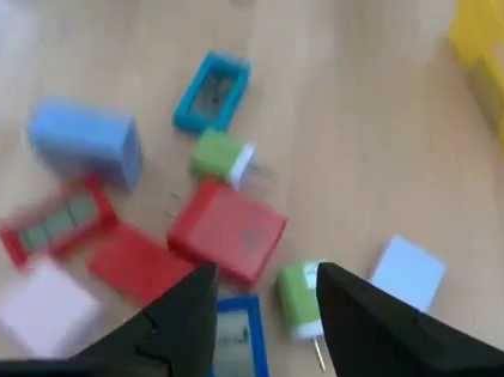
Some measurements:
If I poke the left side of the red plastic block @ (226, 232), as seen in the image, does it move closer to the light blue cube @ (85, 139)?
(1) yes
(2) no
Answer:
2
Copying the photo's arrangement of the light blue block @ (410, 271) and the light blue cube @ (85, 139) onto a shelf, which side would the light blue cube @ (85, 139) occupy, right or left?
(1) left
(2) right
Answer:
1
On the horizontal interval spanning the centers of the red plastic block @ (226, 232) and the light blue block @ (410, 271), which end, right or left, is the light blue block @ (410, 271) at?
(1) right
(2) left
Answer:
1
